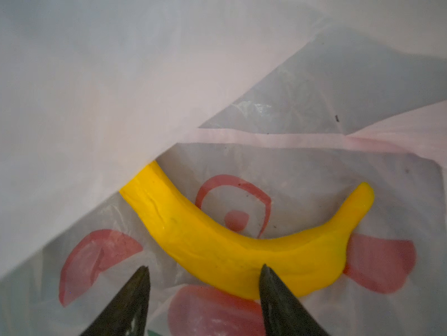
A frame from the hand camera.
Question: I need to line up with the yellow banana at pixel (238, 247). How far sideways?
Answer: right: 2.0cm

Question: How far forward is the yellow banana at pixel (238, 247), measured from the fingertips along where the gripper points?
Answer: about 1.5cm

